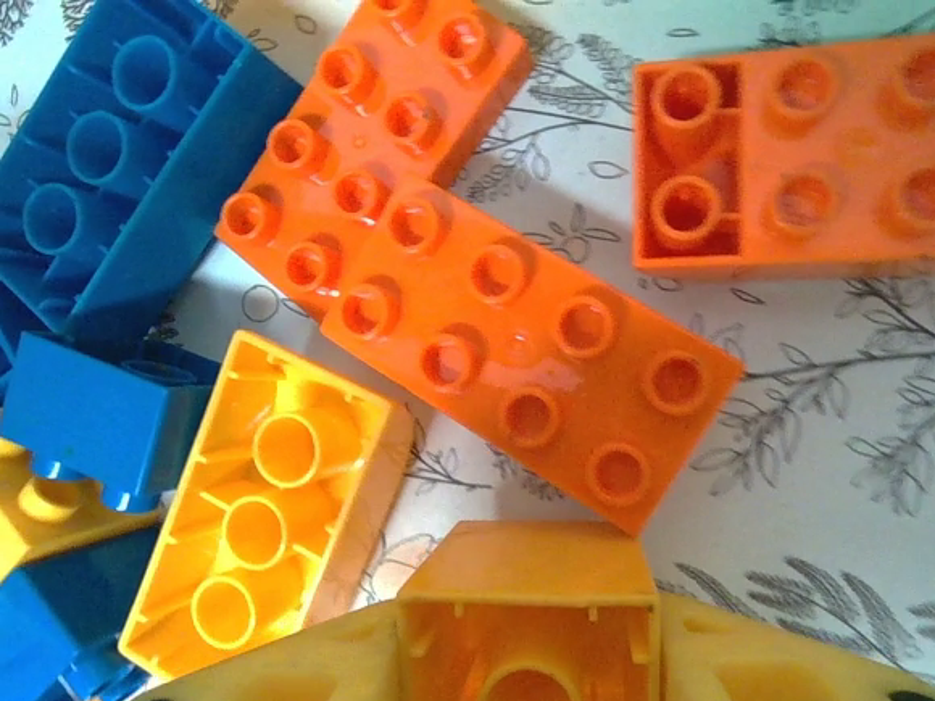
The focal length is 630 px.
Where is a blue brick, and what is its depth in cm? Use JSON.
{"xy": [108, 414], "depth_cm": 10.3}
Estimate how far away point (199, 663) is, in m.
0.114
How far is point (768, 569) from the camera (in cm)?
11.1
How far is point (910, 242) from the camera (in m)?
0.088
